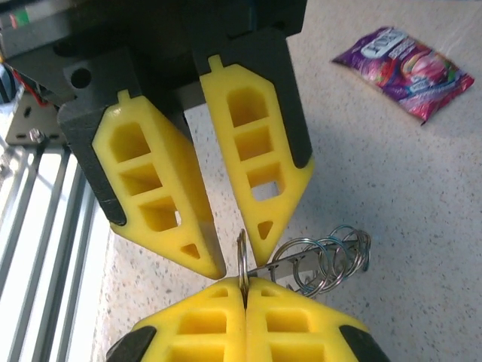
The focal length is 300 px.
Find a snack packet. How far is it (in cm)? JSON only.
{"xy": [412, 73], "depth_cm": 39.9}
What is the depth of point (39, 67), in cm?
8.6
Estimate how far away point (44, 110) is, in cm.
34.5
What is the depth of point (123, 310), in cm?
26.4
